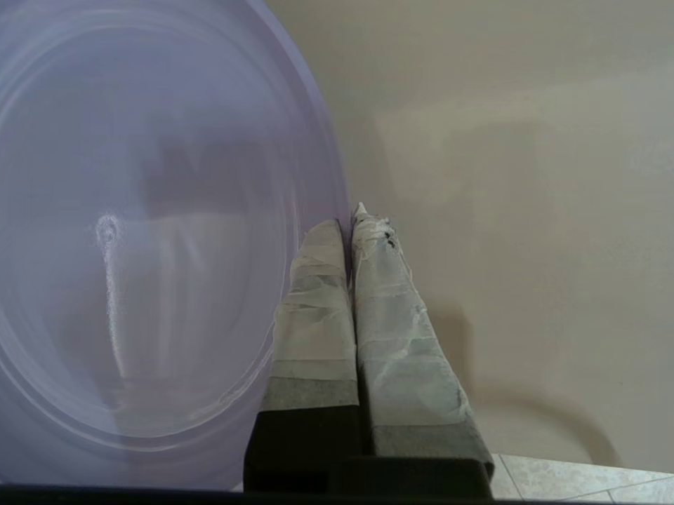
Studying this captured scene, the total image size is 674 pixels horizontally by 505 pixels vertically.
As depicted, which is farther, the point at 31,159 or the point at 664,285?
the point at 31,159

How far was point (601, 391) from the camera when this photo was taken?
0.443ft

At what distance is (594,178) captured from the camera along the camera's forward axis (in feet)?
0.408

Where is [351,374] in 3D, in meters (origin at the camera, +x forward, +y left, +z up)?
(0.083, -0.003, -0.022)

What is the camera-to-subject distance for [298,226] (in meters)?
0.155

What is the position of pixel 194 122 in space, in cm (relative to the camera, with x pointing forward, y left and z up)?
(15.9, 5.1, 4.7)

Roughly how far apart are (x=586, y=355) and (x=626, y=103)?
70 millimetres

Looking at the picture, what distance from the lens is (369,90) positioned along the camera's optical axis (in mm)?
137

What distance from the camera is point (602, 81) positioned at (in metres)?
0.120

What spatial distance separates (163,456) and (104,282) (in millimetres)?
73

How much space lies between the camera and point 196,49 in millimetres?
151

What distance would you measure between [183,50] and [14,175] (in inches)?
3.53

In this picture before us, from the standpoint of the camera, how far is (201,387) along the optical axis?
17.6 cm

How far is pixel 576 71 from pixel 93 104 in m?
0.162

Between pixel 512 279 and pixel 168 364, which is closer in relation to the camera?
pixel 512 279

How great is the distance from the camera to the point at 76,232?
0.583 ft

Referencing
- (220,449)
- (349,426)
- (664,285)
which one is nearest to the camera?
(349,426)

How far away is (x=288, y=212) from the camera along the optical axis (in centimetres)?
15.6

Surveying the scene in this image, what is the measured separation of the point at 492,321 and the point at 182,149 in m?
0.122

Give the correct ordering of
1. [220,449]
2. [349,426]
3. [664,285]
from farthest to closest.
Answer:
[220,449] > [664,285] > [349,426]

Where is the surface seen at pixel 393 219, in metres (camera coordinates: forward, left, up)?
(0.142, -0.017, 0.010)

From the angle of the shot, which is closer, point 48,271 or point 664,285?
point 664,285

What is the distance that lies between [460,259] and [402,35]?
68 mm
